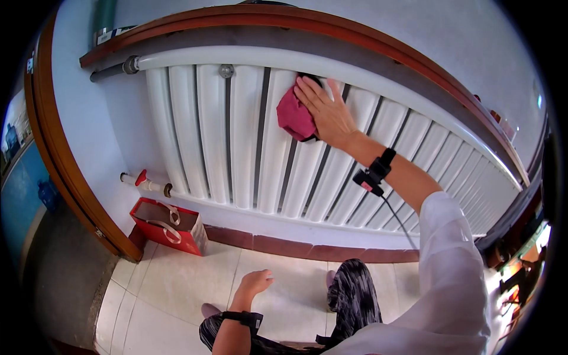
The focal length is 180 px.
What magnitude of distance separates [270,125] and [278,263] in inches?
30.26

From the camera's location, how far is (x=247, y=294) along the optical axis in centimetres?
36.2

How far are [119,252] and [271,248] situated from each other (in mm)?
918

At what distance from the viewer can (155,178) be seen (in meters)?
0.66

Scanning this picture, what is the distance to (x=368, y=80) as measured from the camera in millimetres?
312

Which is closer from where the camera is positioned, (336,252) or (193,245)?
(193,245)

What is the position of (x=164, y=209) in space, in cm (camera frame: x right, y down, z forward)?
(-56.7, 14.8, 76.8)

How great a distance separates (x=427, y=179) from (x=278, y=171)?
372 millimetres

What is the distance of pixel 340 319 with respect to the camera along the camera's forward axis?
1.349 ft

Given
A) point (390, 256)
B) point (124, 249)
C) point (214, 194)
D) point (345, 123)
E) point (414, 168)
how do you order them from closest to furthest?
1. point (414, 168)
2. point (345, 123)
3. point (214, 194)
4. point (124, 249)
5. point (390, 256)

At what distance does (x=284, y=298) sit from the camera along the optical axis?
2.526 ft

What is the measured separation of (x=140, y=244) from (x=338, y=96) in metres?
1.15

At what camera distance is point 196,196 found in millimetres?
630

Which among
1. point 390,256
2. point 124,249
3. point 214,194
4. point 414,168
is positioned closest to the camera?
point 414,168

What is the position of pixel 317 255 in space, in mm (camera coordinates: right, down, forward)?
(212, 419, 926)

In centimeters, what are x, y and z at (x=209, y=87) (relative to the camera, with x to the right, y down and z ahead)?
(-15.7, -20.8, 35.4)

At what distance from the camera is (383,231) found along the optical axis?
0.63 m

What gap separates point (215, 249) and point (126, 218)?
1.725ft

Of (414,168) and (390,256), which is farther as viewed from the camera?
(390,256)

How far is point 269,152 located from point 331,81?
23.4cm

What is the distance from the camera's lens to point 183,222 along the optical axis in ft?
2.46

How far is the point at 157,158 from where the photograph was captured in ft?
1.80

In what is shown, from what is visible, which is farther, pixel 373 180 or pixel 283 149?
pixel 283 149
